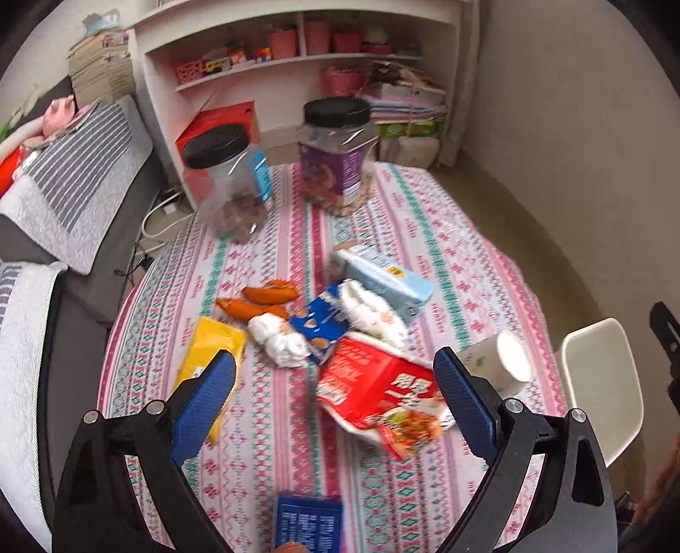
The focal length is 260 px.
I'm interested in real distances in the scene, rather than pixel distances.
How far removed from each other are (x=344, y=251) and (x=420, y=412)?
0.19m

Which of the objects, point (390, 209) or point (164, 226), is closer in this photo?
point (390, 209)

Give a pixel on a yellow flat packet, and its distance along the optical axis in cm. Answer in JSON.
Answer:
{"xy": [208, 348], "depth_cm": 25.9}

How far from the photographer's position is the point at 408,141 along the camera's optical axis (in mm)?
797

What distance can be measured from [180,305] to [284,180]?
0.28 meters

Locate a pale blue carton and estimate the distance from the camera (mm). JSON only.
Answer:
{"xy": [383, 276], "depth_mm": 271}

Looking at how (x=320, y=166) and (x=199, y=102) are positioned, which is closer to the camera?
(x=320, y=166)

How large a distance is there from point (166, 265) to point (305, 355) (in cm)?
29.7

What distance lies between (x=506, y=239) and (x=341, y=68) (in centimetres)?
93.8

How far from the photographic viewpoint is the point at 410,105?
0.71m

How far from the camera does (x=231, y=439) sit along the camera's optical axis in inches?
8.53

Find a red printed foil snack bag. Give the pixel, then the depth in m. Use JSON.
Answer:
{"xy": [374, 387], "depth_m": 0.213}

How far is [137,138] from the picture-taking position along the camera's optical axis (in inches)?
26.15

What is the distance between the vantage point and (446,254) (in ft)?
1.10

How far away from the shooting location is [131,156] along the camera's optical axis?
0.64 m

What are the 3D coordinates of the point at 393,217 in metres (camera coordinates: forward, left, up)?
(0.384, -0.091, 0.098)

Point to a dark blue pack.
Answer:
[308, 525]

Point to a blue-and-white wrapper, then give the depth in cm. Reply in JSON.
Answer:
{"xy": [318, 325], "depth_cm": 27.4}

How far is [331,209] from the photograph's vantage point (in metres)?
0.39

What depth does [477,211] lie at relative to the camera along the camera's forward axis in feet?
2.61

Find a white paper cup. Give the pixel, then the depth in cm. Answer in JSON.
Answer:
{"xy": [501, 357], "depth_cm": 16.6}

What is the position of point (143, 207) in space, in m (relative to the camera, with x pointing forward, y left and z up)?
(0.767, 0.725, 0.280)
